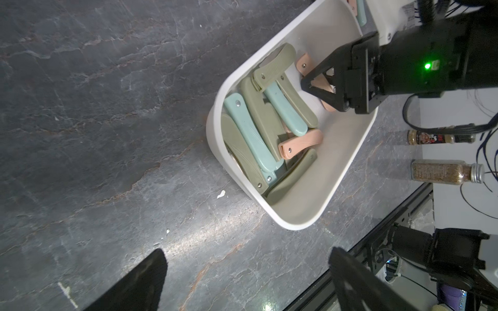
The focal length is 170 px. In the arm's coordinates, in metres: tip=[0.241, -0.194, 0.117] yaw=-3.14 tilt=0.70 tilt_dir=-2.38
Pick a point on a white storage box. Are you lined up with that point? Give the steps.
White storage box: at (336, 166)
Spot straight below the gripper: (194, 206)
Offset right in the image ≈ 0.158 m
Offset up in the image ≈ 0.038 m
Image right, in the arm's axes = (cos(yaw), sin(yaw)) = (cos(-3.14), sin(-3.14)) = (-1.000, -0.002)
Image up, in the arm's axes = (-sin(yaw), cos(yaw)) = (0.002, -1.000)
Move = offset right × image right + offset up × image up = 0.158 × (-1.000, -0.002) + 0.038 × (0.002, -1.000) = (-0.158, -0.038) m
Target = tip + move = (0.241, -0.194) + (-0.158, -0.038) = (0.083, -0.232) m
Distance to move = √((-0.158)² + (-0.038)²) = 0.163 m
Lined up (within 0.02 m)? 0.163 ≥ 0.02, so no
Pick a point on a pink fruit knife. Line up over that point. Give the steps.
Pink fruit knife: at (303, 63)
Spot straight below the gripper: (194, 206)
Offset right in the image ≈ 0.149 m
Offset up in the image ≈ 0.174 m
Image right, in the arm's axes = (cos(yaw), sin(yaw)) = (cos(-3.14), sin(-3.14)) = (-1.000, -0.002)
Image up, in the arm's axes = (-sin(yaw), cos(yaw)) = (0.002, -1.000)
Move = offset right × image right + offset up × image up = 0.149 × (-1.000, -0.002) + 0.174 × (0.002, -1.000) = (-0.149, -0.174) m
Target = tip + move = (0.241, -0.194) + (-0.149, -0.174) = (0.092, -0.368) m
Distance to move = √((-0.149)² + (-0.174)²) = 0.229 m
Lined up to begin with (within 0.02 m)? 0.229 ≥ 0.02, so no
